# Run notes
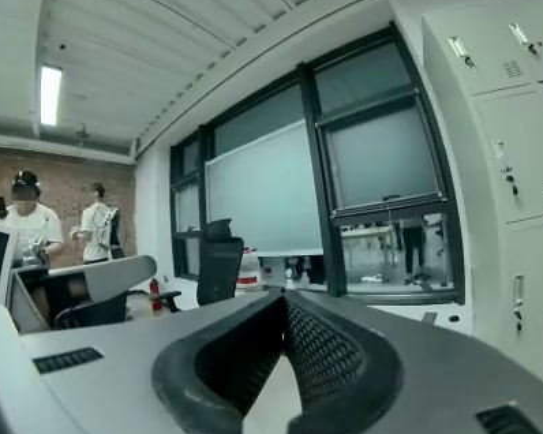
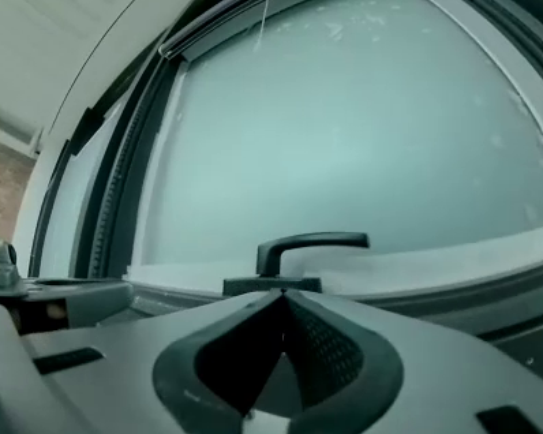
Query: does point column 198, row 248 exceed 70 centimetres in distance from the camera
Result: no
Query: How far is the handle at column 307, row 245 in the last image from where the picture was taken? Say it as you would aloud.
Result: twenty-one centimetres
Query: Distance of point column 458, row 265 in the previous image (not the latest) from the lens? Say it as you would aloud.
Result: ninety-nine centimetres
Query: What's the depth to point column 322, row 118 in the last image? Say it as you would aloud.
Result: twenty-eight centimetres
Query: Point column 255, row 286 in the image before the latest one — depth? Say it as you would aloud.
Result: one hundred eighty-two centimetres
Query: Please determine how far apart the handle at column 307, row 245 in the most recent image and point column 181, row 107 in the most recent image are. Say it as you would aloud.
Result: fifty-five centimetres
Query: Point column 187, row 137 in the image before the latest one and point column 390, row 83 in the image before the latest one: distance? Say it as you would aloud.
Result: two hundred seventy-seven centimetres
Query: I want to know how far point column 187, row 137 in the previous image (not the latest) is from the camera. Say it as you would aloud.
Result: two hundred eighty-eight centimetres
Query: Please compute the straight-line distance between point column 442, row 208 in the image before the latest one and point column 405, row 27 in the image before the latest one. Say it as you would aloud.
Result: one hundred twenty-one centimetres
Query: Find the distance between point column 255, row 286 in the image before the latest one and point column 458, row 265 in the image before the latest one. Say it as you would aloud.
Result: one hundred fifty-five centimetres
